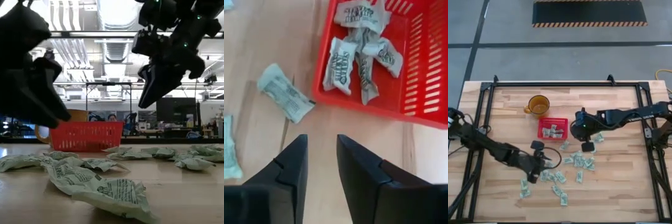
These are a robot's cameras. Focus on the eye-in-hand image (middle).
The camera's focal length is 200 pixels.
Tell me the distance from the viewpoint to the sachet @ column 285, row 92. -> 7.3 inches.
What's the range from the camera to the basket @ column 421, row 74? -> Its depth is about 8.2 inches.
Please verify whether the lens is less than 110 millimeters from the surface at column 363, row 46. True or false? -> False
